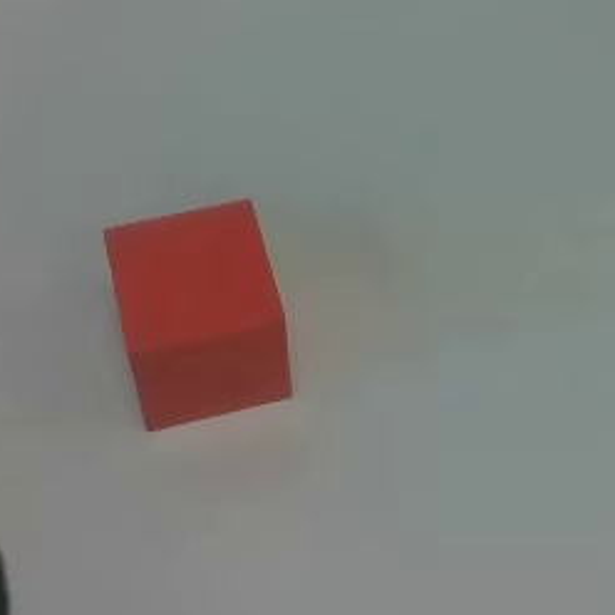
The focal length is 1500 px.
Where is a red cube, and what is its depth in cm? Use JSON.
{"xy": [199, 316], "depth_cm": 37.9}
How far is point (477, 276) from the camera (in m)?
0.437
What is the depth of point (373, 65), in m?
0.486
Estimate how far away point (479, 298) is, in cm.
43.3
